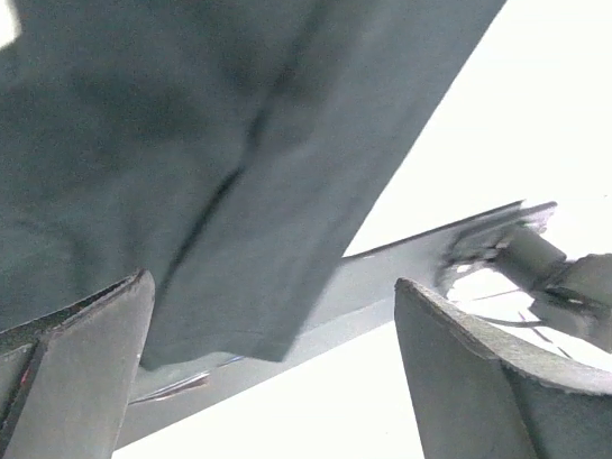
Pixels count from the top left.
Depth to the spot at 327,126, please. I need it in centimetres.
24.8
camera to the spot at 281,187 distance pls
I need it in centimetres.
25.6
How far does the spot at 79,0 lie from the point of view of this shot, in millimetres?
144
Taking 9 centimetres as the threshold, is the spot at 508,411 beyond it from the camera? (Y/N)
N
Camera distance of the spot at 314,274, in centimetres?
33.1
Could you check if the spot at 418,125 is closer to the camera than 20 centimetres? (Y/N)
N
